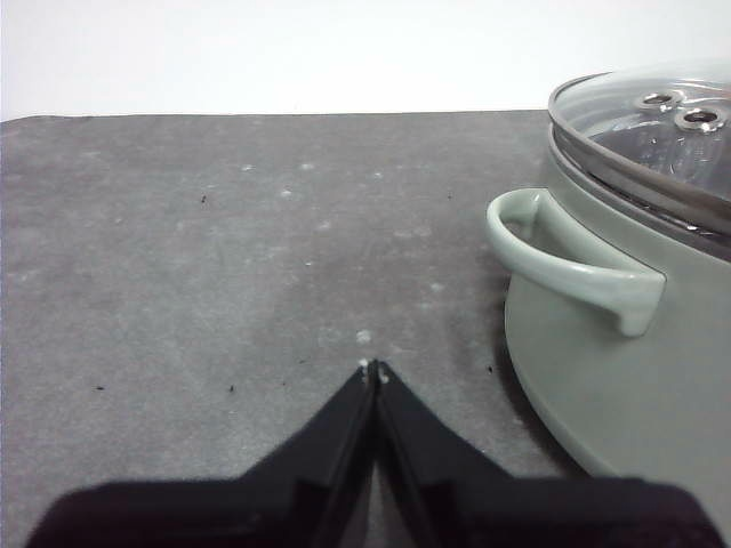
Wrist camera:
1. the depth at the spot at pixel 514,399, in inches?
It's 11.2 inches away.
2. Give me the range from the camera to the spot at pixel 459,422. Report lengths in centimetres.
Looks like 27.2 centimetres.
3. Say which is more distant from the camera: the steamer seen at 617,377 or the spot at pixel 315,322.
Probably the spot at pixel 315,322.
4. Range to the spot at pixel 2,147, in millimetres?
Its depth is about 620 millimetres.
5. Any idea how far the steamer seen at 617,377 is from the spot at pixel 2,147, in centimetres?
Best guess: 70.9 centimetres.
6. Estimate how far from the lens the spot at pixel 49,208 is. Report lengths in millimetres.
About 481 millimetres.
